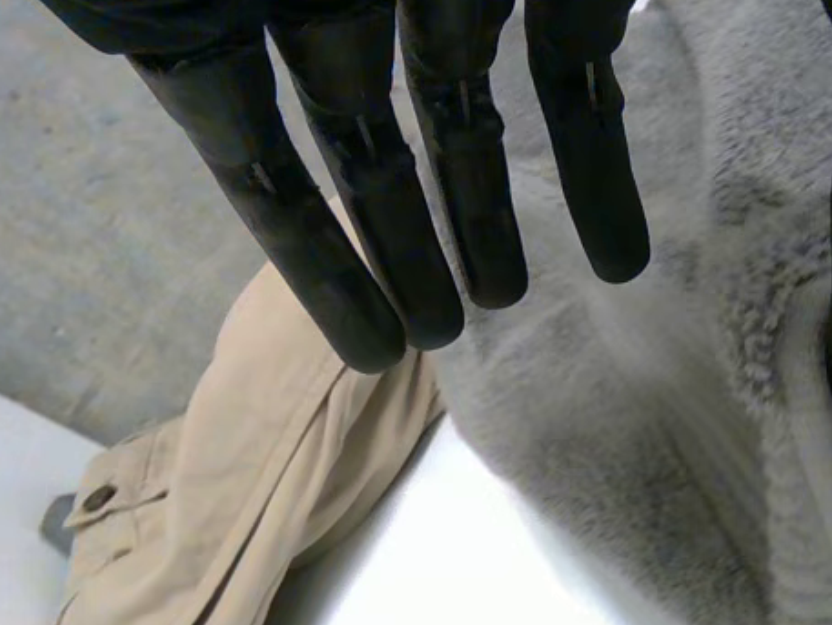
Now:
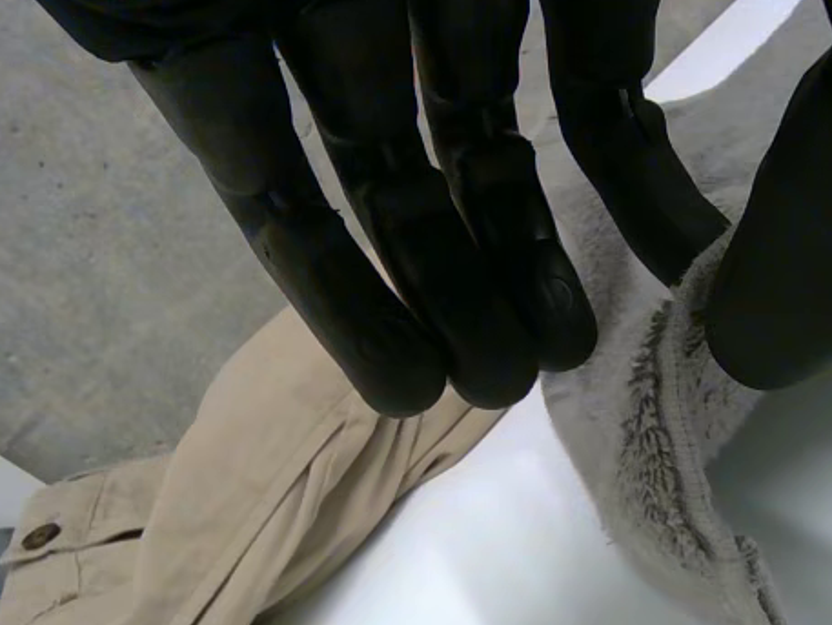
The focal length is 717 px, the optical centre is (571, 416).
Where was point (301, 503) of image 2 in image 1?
[324, 437]
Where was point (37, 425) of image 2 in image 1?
[94, 395]
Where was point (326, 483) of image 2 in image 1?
[348, 414]
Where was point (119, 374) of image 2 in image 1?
[161, 336]
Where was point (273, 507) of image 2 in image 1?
[296, 443]
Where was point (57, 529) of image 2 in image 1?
[113, 489]
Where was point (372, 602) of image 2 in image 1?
[411, 531]
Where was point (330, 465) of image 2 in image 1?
[349, 394]
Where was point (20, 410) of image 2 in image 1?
[76, 382]
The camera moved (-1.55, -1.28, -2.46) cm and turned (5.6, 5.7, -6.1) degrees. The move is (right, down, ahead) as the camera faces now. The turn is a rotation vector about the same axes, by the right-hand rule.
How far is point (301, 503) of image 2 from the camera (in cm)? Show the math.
Same point in image 1: (324, 437)
Lens distortion: small
Without the rotation = (324, 437) rotated by (-5.6, -5.7, 6.1) degrees = (235, 478)
Parallax in x = 235 − 301 = -66 px
Pixels from centre = 235 − 571 = -336 px
Depth = (focal length × move right − pixels from centre × move ahead) / parallax = (717 × (-1.55) − (-336) × (-2.46)) / (-66) = (-1111.35 − 826.56) / (-66) = -1937.91 / (-66) = 29.4 cm
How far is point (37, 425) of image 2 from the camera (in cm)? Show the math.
Same point in image 1: (94, 395)
Lens distortion: small
Without the rotation = (94, 395) rotated by (-5.6, -5.7, 6.1) degrees = (-14, 408)
Parallax in x = -14 − 37 = -51 px
Pixels from centre = -14 − 571 = -585 px
Depth = (focal length × move right − pixels from centre × move ahead) / parallax = (717 × (-1.55) − (-585) × (-2.46)) / (-51) = (-1111.35 − 1439.1) / (-51) = -2550.45 / (-51) = 50.0 cm
